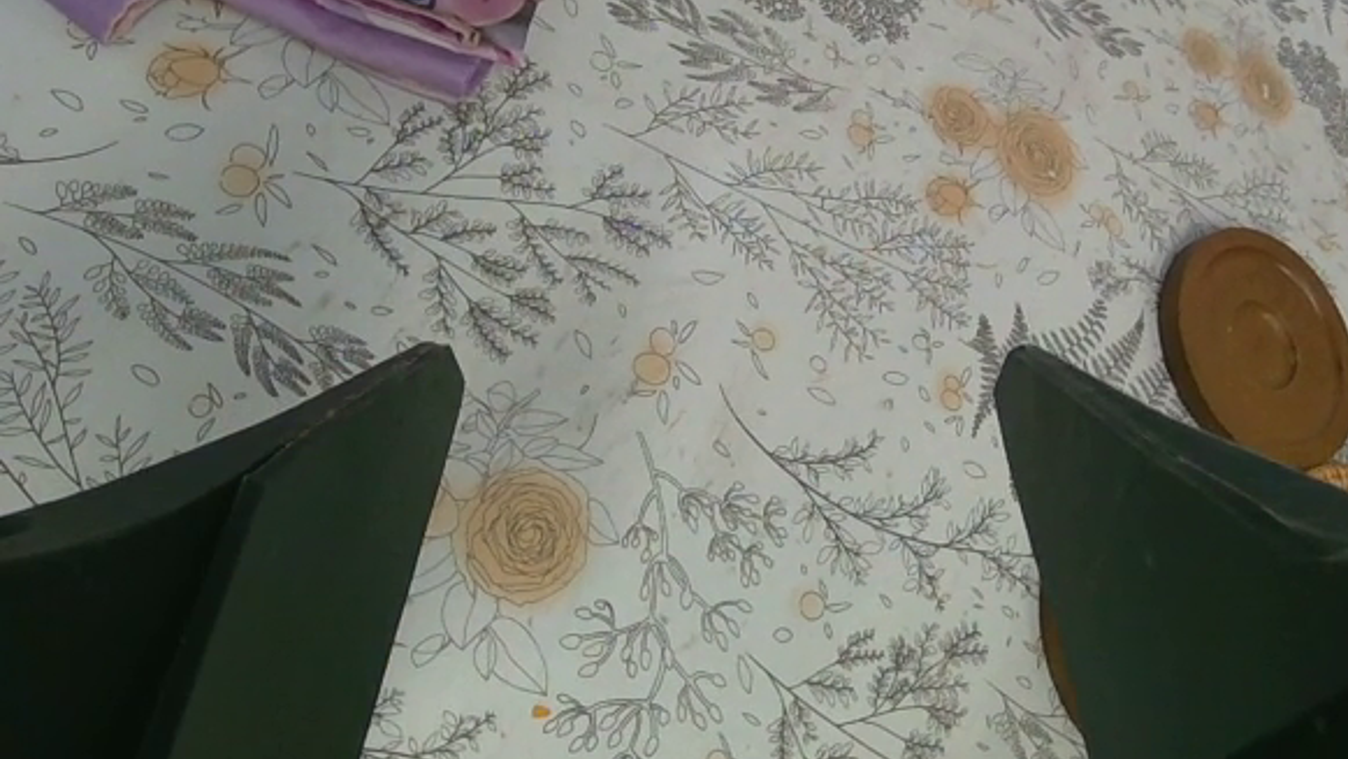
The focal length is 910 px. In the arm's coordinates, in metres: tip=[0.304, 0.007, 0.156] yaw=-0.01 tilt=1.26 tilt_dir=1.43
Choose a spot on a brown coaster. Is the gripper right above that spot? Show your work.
Brown coaster: at (1260, 356)
Spot straight below the gripper: (552, 471)
Gap right in the picture ≈ 0.308 m
Gap up in the picture ≈ 0.063 m
Picture right, in the arm's axes = (cos(yaw), sin(yaw)) = (cos(-0.01), sin(-0.01)) = (1.000, -0.010)
Picture up, in the arm's axes = (-sin(yaw), cos(yaw)) = (0.010, 1.000)
Move = gap right × picture right + gap up × picture up = 0.308 × (1.000, -0.010) + 0.063 × (0.010, 1.000) = (0.309, 0.060) m
New position = tip + move = (0.304, 0.007) + (0.309, 0.060) = (0.613, 0.067) m
Length of the move = √(0.309² + 0.060²) = 0.315 m
Lined up (within 0.02 m)? 0.315 ≥ 0.02, so no
